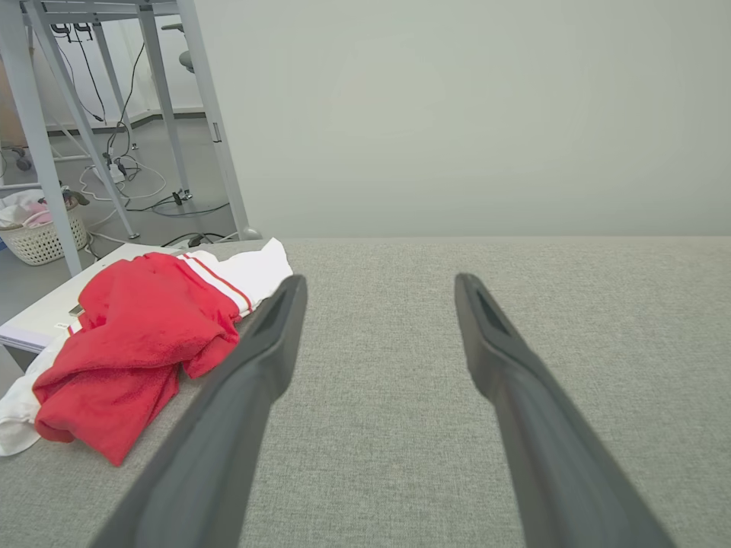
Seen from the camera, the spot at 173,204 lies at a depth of 1569mm.
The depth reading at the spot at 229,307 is 325mm.
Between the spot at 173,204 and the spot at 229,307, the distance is 1466mm.
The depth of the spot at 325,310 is 352mm.
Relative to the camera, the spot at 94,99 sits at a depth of 2333mm.
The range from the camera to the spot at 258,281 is 372mm.
